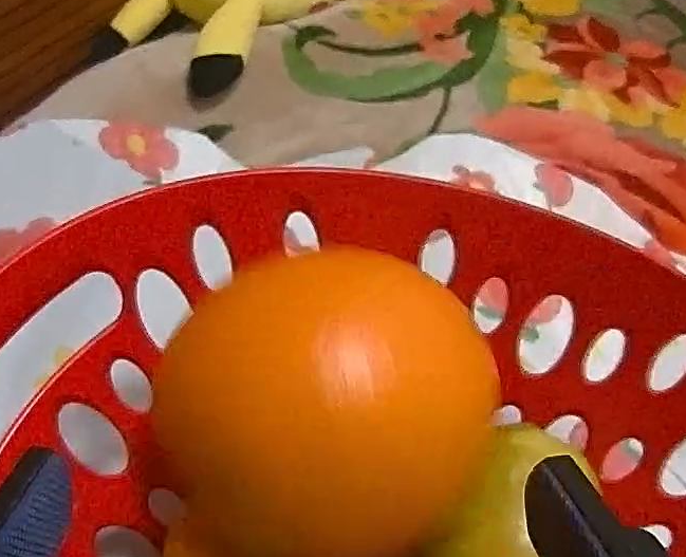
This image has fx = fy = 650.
Operator: the depth at the surface at <350, 469>?
Robot: Roughly 5.1 inches
Operator: Which is closer: the surface at <429, 463>, the surface at <113, 356>?
Robot: The surface at <429, 463>
Operator: Would the surface at <337, 145> be more than 20 inches from the camera in this shot?
Robot: Yes
